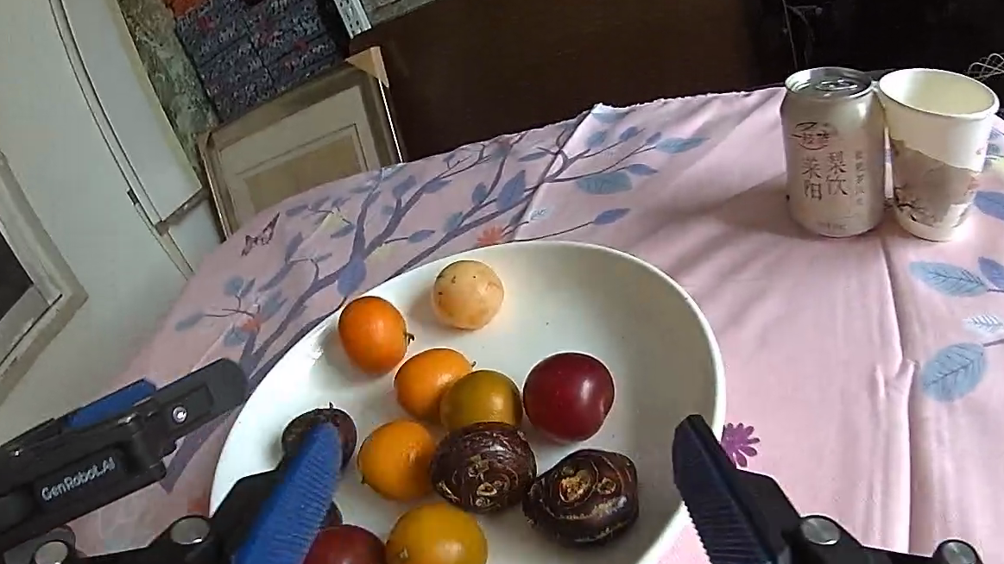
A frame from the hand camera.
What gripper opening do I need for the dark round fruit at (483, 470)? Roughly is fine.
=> roughly 4 centimetres
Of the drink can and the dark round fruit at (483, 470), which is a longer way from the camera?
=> The drink can is further away.
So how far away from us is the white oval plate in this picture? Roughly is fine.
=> Around 28 centimetres.
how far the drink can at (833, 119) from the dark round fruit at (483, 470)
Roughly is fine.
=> Roughly 24 centimetres.
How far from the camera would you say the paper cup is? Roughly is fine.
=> The camera is 19 centimetres from the paper cup.
